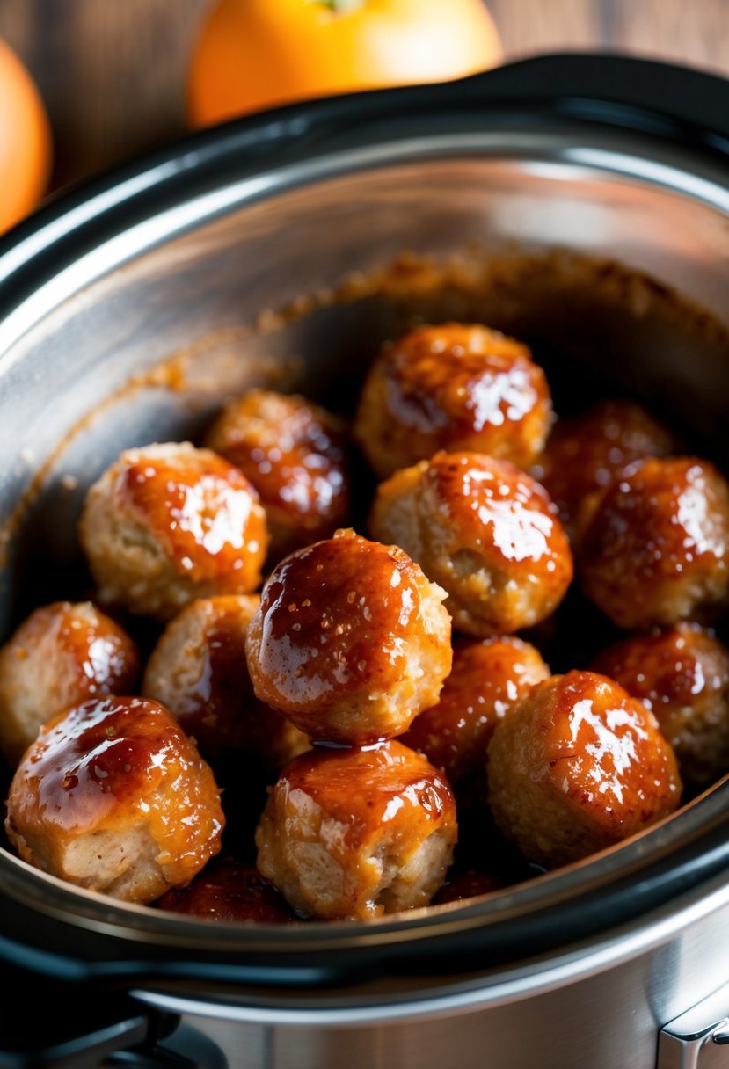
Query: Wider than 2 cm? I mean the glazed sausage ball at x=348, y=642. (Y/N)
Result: Y.
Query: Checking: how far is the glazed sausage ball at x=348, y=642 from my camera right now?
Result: That's 33.8 cm.
